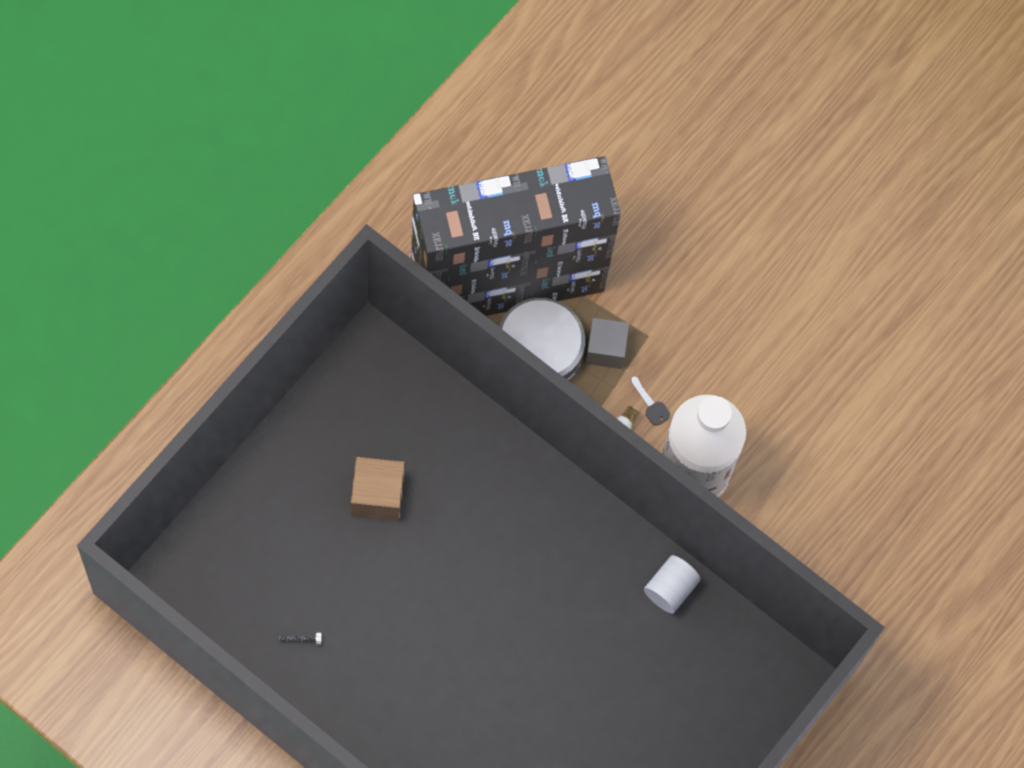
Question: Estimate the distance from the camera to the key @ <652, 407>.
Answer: 2.89m

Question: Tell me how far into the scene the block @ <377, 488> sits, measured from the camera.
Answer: 2.80m

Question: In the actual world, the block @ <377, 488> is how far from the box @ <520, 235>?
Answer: 0.28m

